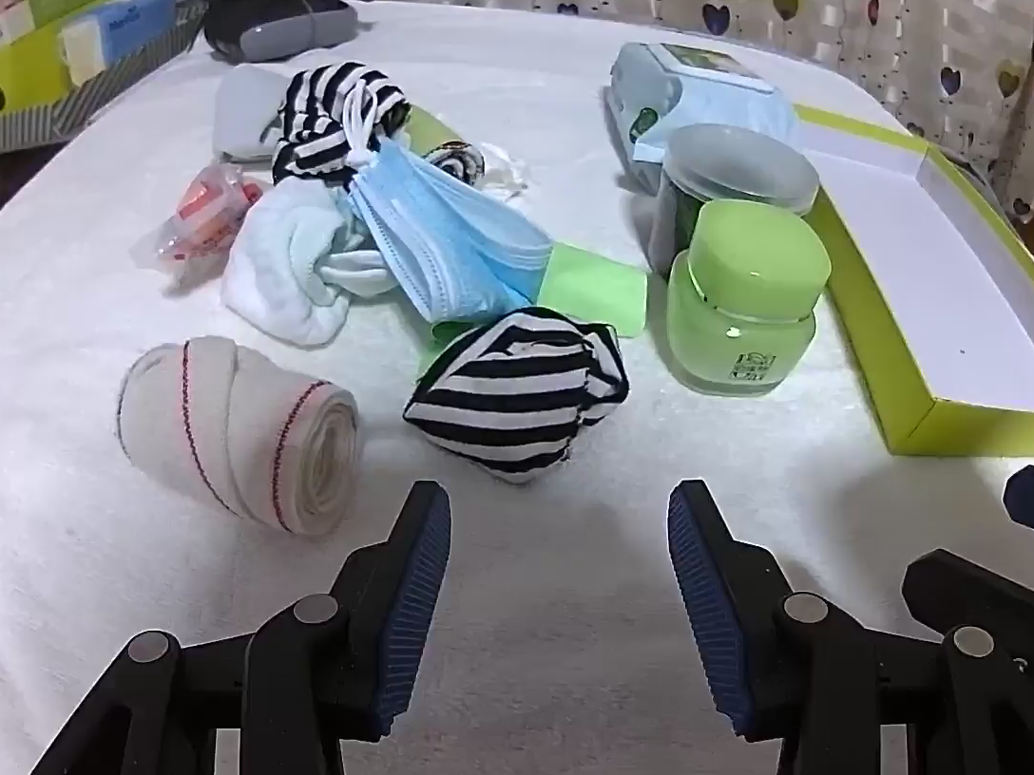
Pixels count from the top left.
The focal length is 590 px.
Judging by the image, how wide do you think the black-and-white striped sock ball is in inches?
=> 2.4 in
Does the black-and-white striped sock ball or the rolled beige bandage sit farther from the camera?
=> the black-and-white striped sock ball
What depth would a depth sensor at the camera report for the white sock in inches?
=> 7.6 in
How far from the camera would you say the empty lime-green box is in inches?
=> 10.8 in
